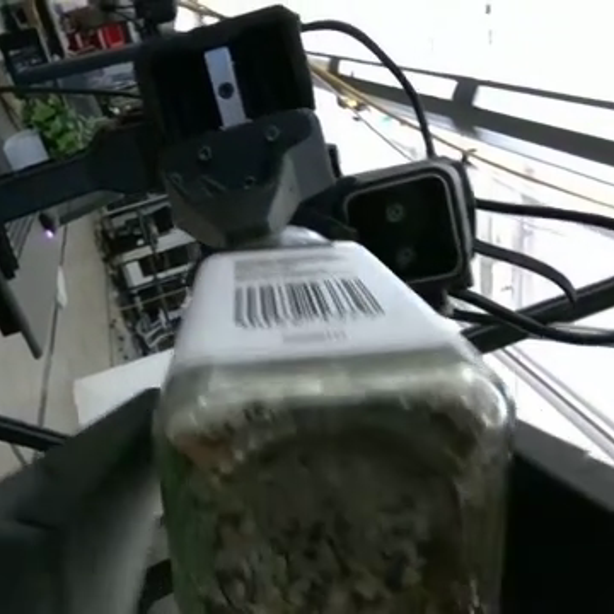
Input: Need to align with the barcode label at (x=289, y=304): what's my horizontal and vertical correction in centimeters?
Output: 0.3 to the left, 2.5 up
